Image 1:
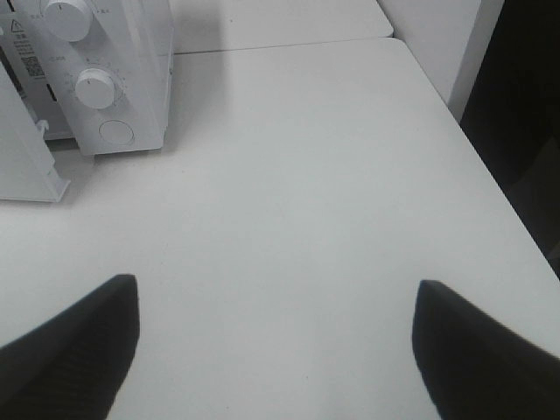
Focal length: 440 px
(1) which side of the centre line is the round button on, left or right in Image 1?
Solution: left
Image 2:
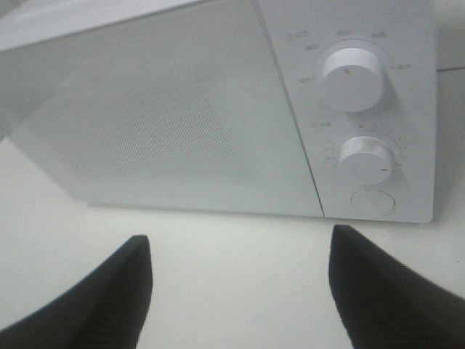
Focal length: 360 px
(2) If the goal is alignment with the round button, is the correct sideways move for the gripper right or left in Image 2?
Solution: right
